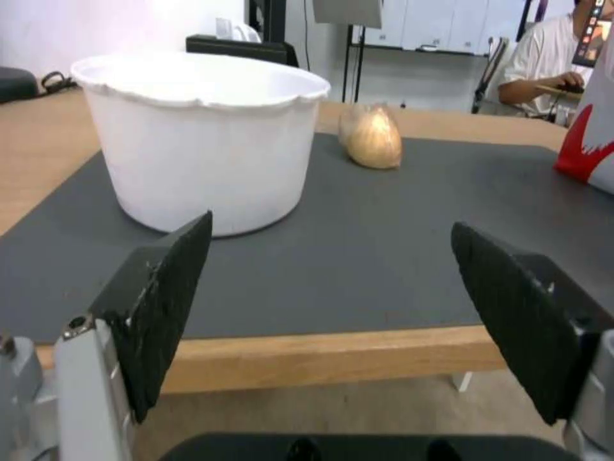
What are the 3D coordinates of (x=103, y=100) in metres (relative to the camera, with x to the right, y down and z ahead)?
(-0.151, -0.073, 0.228)

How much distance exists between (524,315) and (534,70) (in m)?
2.274

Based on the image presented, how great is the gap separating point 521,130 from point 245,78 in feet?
2.402

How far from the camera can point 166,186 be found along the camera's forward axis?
0.248 meters

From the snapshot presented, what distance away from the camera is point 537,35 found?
181.8cm

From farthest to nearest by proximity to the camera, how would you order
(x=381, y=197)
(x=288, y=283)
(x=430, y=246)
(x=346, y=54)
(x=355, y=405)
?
(x=346, y=54) > (x=355, y=405) > (x=381, y=197) > (x=430, y=246) > (x=288, y=283)

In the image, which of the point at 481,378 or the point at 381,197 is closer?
the point at 381,197

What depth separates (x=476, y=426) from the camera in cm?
107.8

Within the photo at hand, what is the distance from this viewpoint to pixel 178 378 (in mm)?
189

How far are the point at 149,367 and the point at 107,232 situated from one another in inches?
8.90

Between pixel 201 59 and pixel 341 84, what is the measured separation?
280.8 centimetres

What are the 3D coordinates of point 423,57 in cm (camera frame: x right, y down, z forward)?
(115.2, -128.5, 304.0)

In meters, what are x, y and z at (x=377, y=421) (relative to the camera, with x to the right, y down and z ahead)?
(0.240, 0.487, 1.054)

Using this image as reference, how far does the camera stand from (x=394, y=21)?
2.740 metres

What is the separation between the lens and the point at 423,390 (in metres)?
1.158

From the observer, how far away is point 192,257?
0.112 meters

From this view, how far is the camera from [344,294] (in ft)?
0.789

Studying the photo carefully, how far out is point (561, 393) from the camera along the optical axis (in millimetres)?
75

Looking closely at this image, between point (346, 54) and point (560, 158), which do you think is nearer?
point (560, 158)

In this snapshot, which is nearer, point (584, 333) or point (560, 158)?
point (584, 333)

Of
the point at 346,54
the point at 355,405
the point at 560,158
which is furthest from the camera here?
the point at 346,54

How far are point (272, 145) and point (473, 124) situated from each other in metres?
0.686

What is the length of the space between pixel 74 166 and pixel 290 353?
13.21 inches
